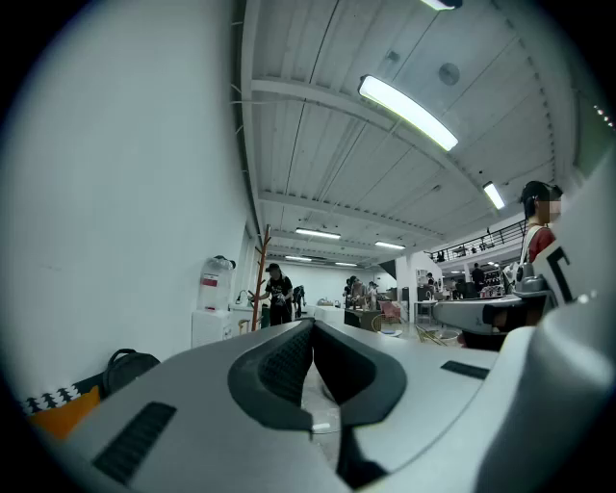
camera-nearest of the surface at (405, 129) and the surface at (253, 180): The surface at (405, 129).
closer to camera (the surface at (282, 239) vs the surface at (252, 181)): The surface at (252, 181).
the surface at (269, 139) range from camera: 5.6 feet.
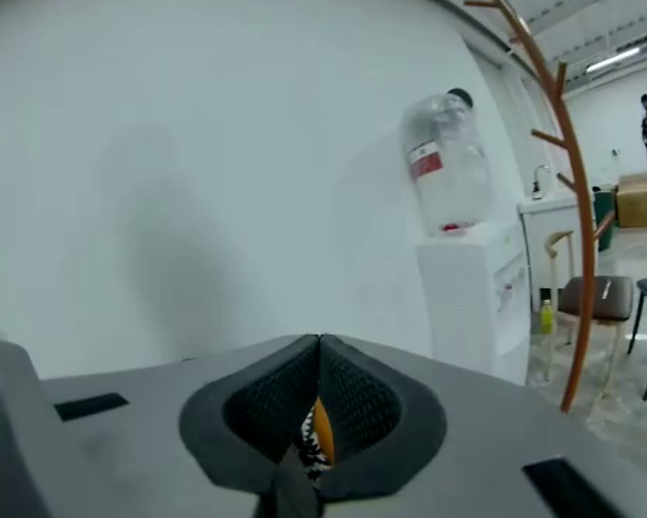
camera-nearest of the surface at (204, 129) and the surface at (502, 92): The surface at (204, 129).
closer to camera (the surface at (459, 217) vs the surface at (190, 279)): The surface at (190, 279).
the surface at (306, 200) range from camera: 2.1 feet.
